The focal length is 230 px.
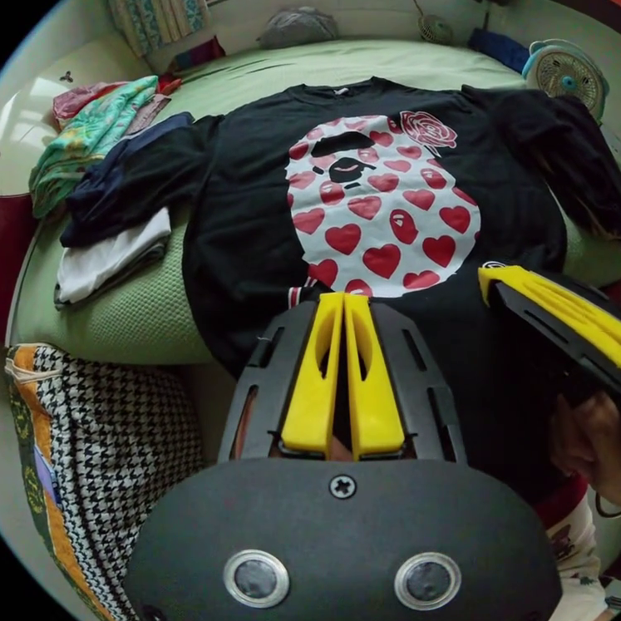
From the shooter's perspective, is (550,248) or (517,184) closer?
(550,248)

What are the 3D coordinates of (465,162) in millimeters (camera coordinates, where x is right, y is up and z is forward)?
(211, 213, 240)

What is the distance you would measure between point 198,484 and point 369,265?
220 millimetres

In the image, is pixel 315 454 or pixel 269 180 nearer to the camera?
pixel 315 454

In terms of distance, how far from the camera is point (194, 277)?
25.9cm

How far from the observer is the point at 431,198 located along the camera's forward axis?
0.226 meters

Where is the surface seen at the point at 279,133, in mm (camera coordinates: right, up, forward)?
(-60, 282, 313)

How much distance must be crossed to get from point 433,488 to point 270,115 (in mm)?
508

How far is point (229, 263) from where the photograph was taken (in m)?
0.257

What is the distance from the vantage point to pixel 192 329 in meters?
0.268

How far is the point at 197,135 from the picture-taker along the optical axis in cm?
31.8

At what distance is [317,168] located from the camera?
0.274 m

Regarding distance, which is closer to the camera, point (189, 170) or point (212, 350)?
point (212, 350)

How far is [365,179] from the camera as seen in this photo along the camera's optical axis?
0.250 metres

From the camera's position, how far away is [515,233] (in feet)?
0.656

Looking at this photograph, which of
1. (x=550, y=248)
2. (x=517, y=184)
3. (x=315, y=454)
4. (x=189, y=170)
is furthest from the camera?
(x=189, y=170)

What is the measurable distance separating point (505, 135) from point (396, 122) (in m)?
0.187

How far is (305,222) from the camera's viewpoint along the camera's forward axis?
0.824ft

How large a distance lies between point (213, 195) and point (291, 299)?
0.643ft

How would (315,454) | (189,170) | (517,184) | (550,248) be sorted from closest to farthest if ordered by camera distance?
1. (315,454)
2. (550,248)
3. (517,184)
4. (189,170)

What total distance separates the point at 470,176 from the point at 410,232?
0.140 metres

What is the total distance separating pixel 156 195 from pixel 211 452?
2.214ft

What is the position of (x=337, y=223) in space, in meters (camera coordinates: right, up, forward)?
(0.028, 0.095, 0.240)
